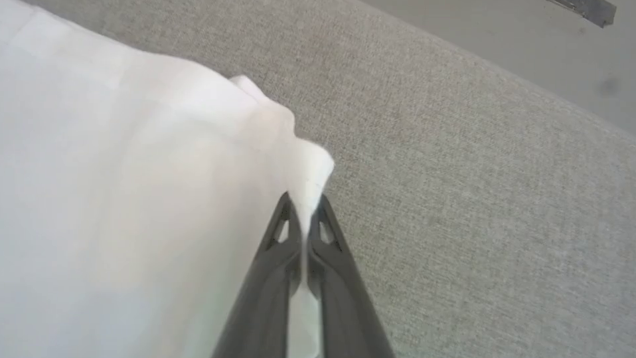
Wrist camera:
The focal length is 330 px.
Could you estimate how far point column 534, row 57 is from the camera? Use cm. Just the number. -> 52.8
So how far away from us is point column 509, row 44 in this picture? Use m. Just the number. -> 0.522
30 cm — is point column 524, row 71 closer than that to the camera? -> No
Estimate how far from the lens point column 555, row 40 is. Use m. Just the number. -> 0.532
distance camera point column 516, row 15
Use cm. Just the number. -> 52.3
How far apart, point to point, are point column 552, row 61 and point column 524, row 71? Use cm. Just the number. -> 5.3
